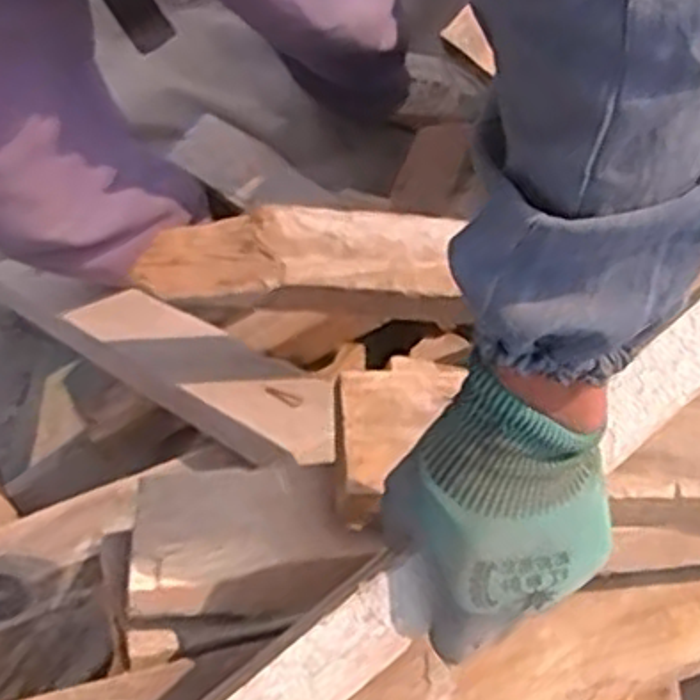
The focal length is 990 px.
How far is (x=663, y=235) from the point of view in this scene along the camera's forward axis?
1.165 ft

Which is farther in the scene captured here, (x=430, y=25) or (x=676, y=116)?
(x=430, y=25)

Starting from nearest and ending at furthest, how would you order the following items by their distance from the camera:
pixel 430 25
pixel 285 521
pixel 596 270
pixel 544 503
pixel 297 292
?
pixel 596 270
pixel 544 503
pixel 285 521
pixel 297 292
pixel 430 25

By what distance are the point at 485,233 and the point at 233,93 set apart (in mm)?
981

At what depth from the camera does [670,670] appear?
61.3 cm

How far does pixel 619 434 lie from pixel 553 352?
0.116 metres

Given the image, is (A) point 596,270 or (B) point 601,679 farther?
(B) point 601,679

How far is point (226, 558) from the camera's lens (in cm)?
55.5

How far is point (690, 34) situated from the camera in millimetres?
291

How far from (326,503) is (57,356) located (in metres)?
0.754

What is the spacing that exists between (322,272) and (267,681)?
1.244ft

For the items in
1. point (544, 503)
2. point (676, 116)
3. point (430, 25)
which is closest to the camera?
point (676, 116)

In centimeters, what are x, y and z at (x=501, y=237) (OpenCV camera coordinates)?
(5.7, -4.2, 36.6)

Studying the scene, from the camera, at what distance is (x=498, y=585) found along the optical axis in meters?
0.439

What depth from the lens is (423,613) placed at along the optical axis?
0.466m

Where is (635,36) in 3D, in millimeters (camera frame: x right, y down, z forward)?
(87, -96, 292)

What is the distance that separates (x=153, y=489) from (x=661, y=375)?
304 millimetres

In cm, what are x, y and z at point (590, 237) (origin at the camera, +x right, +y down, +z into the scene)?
(8.8, -4.1, 35.3)

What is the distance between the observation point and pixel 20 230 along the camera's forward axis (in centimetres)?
81.5

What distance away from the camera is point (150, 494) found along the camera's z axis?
59.9 cm

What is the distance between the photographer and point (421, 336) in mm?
959

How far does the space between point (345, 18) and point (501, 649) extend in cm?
55.4

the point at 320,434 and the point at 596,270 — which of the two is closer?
the point at 596,270
